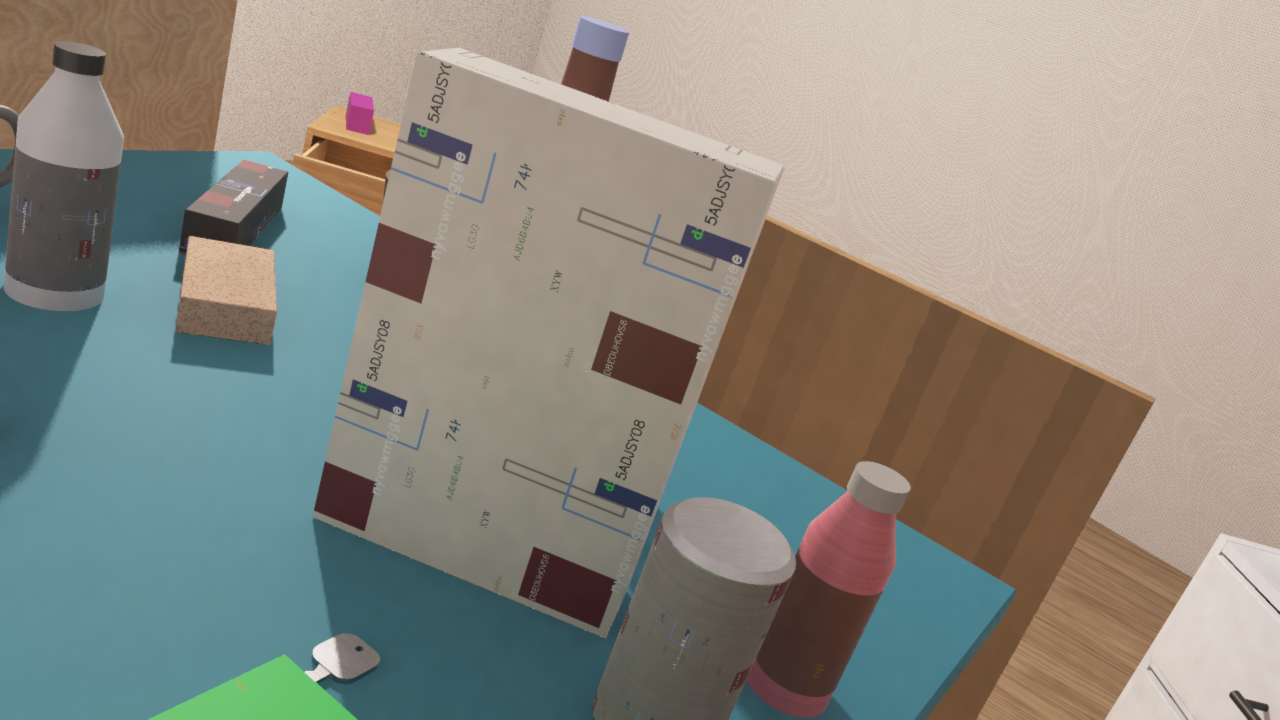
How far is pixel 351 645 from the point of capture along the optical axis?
515mm

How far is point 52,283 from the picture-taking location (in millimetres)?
715

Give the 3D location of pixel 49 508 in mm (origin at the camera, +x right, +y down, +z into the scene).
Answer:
(-306, 77, 542)

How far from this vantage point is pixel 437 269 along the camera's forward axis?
53.6 centimetres

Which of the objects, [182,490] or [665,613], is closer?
[665,613]

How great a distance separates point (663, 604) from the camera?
0.48 metres

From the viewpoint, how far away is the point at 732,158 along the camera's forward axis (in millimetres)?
505

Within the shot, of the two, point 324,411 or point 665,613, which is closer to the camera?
point 665,613

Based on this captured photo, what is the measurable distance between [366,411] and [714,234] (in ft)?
0.71

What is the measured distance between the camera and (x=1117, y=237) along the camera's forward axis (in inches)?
129.08

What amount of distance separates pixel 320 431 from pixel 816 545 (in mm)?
338

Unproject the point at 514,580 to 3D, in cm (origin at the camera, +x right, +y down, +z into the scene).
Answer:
(-7.0, 12.4, 58.6)

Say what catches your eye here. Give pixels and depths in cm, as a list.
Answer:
- box (535, 332): 53.5 cm
- key (343, 660): 50.4 cm

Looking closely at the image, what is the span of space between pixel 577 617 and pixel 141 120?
89.2cm

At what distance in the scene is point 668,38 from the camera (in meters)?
4.35

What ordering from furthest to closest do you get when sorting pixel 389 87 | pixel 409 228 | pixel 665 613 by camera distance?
1. pixel 389 87
2. pixel 409 228
3. pixel 665 613

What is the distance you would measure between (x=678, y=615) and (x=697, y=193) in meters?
0.20

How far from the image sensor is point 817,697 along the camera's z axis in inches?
22.58
